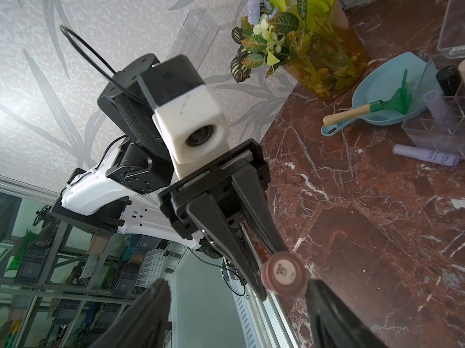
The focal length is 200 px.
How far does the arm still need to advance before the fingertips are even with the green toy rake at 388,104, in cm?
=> Along where the gripper points, the separation between its tips and the green toy rake at 388,104 is 34 cm.
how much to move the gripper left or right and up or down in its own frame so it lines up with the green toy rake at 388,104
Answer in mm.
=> The sideways and vertical offset from the gripper's axis to the green toy rake at 388,104 is 293 mm to the right and 32 mm up.
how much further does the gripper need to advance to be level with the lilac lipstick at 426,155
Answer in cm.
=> The forward distance from the fingertips along the approach axis to the lilac lipstick at 426,155 is 22 cm.
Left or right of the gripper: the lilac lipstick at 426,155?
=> With respect to the fingers, the lilac lipstick at 426,155 is located on the right.
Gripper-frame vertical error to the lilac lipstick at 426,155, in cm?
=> The TCP, moving up or down in gripper coordinates to center on the lilac lipstick at 426,155, needs to go 2 cm down.
